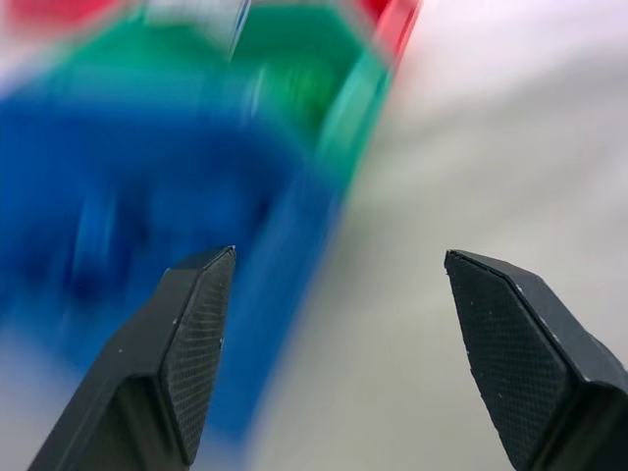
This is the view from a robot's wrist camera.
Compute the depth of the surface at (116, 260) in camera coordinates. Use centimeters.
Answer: 19.2 cm
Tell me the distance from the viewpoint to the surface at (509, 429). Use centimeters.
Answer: 7.1 cm
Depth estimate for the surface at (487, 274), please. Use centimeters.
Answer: 8.1 cm
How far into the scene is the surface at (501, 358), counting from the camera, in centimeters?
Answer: 7.3 cm
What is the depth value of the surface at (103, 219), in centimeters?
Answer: 19.4 cm
